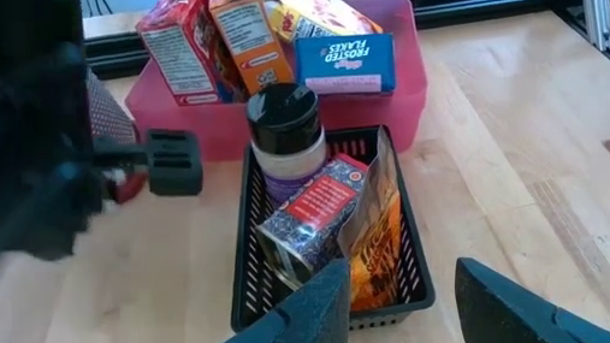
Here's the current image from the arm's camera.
If you slide a card upward over the picture from the bottom, which of the black-lidded jar at [286, 126] or the spice packet at [319, 218] disappears later?
(A) the black-lidded jar (B) the spice packet
A
To line up the gripper with the black-lidded jar at [286, 126], which way, right or left, should the black-lidded jar at [286, 126] be moved in the camera's view?
(A) right (B) left
A
